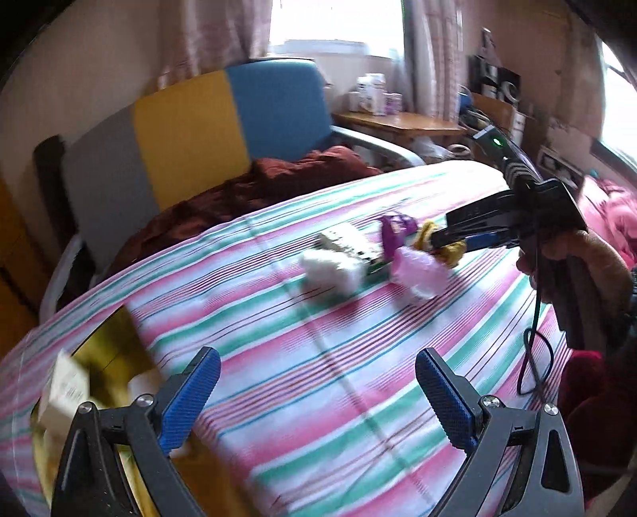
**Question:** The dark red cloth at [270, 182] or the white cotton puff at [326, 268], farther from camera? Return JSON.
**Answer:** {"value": "dark red cloth"}

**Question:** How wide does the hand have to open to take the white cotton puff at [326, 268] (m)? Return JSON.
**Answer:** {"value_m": 0.042}

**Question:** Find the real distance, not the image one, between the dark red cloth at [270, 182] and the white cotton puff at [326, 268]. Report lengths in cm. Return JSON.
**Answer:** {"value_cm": 46.3}

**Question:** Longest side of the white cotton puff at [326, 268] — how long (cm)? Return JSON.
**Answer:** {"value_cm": 7.5}

